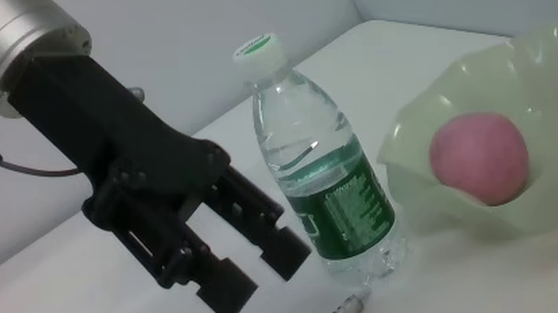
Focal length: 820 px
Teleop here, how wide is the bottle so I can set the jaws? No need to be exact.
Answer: approximately 6 cm
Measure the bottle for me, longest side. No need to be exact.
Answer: approximately 18 cm
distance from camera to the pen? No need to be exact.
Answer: approximately 52 cm
